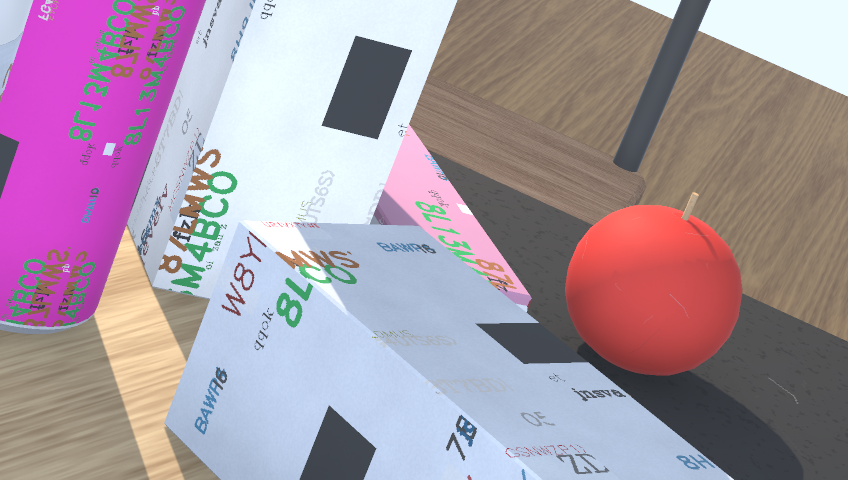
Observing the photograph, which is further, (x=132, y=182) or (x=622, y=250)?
(x=622, y=250)

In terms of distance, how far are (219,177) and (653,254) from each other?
16.4 centimetres

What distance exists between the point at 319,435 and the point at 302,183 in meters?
0.153

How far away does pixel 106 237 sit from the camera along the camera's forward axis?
0.767 meters

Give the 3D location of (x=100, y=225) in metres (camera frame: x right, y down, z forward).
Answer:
(-0.097, -0.004, 0.761)

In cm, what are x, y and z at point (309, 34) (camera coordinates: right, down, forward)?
(-3.7, -6.6, 80.9)

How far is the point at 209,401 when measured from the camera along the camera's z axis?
2.402ft

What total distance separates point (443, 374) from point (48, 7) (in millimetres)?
160

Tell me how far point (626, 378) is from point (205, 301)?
0.166 m

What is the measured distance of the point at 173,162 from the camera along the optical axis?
0.841m

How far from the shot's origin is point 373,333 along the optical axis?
0.684m

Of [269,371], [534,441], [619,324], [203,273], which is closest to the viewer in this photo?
[534,441]

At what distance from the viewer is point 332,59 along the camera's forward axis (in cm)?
81.5

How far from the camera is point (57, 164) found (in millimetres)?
742

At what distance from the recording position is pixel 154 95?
0.749 meters

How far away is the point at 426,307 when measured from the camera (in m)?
0.715

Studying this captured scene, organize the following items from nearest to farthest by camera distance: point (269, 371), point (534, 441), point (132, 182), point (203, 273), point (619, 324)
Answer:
1. point (534, 441)
2. point (269, 371)
3. point (132, 182)
4. point (203, 273)
5. point (619, 324)

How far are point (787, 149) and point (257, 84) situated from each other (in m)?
3.973

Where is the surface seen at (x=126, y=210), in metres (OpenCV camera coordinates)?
(-0.090, -0.009, 0.770)

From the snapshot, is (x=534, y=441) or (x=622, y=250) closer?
(x=534, y=441)

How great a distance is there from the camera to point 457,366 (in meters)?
0.684

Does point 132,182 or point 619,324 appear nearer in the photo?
point 132,182

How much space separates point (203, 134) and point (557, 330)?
0.590 feet
